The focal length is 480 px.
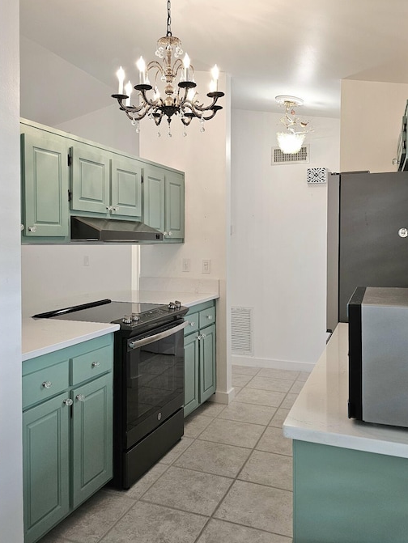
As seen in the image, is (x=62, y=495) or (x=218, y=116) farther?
(x=218, y=116)

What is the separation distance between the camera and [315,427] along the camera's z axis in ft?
4.20

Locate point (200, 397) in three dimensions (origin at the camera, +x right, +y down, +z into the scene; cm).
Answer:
(-3, 99, 383)

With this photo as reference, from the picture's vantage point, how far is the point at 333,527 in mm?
1274

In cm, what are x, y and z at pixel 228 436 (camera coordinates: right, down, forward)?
(17, 116, 345)

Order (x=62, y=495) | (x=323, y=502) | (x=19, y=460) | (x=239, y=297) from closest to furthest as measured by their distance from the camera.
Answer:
(x=323, y=502)
(x=19, y=460)
(x=62, y=495)
(x=239, y=297)

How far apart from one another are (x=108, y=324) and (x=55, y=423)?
0.61 metres

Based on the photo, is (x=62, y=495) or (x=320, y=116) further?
(x=320, y=116)

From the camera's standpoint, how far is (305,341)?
5.16 meters

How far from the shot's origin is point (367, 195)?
282cm

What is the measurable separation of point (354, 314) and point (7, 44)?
1496 millimetres

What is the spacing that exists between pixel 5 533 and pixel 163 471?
128 cm

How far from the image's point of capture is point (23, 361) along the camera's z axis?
191 cm

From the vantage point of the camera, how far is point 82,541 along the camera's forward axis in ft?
7.22

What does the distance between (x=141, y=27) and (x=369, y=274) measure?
210cm

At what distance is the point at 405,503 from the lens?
1213mm

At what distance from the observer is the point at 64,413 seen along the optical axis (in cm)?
219

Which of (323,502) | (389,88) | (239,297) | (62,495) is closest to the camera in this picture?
(323,502)

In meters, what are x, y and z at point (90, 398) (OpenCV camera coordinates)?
(-0.56, 0.63, 2.38)

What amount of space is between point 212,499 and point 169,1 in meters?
2.72

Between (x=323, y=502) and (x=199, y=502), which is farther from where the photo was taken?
(x=199, y=502)

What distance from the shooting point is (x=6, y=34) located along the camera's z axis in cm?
168

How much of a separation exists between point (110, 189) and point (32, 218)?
32.2 inches
